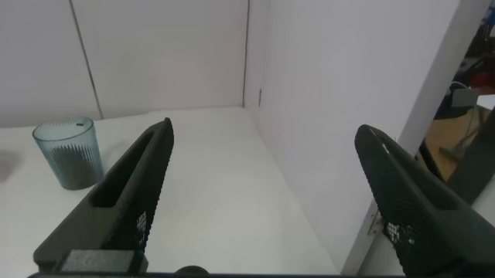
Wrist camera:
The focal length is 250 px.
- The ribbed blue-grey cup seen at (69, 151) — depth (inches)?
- Approximately 16.2 inches.
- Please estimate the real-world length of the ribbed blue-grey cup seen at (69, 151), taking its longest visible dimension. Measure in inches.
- Roughly 5.0 inches.
